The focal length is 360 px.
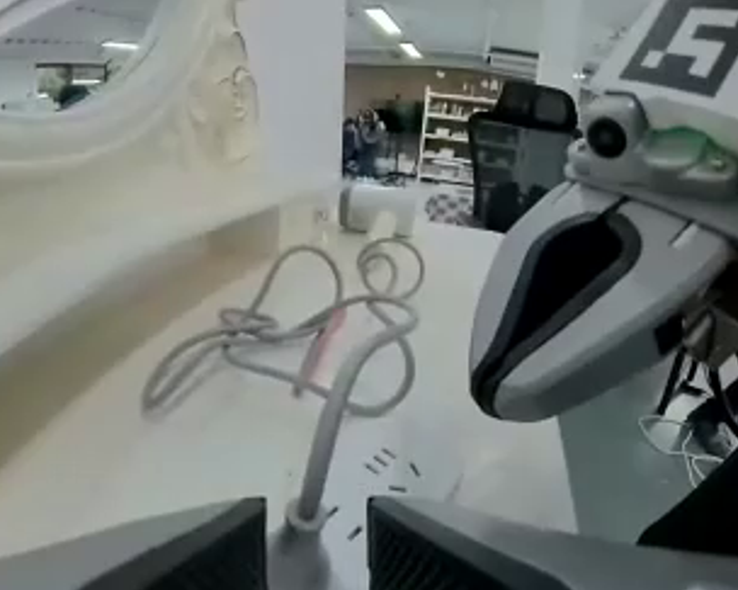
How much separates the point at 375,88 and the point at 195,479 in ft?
18.198

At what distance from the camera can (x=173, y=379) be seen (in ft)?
0.761

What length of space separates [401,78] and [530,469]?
18.195ft

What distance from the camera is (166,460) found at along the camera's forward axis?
0.176 meters

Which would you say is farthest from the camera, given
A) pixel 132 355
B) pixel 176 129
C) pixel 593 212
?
pixel 176 129

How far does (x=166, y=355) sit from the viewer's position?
0.789ft

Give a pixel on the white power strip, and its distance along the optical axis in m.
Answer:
[399,464], 0.200 m

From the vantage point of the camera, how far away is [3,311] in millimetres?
135

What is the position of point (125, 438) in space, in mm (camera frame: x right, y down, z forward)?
(-147, 87, 183)

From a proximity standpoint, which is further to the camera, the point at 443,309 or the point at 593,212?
the point at 443,309

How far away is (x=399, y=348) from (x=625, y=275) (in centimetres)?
20.5

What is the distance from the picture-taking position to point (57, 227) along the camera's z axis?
9.37 inches

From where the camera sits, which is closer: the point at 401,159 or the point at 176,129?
the point at 176,129

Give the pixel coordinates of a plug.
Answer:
(309, 564)

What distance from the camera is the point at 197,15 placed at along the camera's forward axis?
350 mm

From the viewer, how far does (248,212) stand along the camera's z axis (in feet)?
1.102

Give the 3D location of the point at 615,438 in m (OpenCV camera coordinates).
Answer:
(1.114, 0.611, 1.434)

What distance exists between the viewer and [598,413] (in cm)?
157.0

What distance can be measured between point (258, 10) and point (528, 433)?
2.187 ft
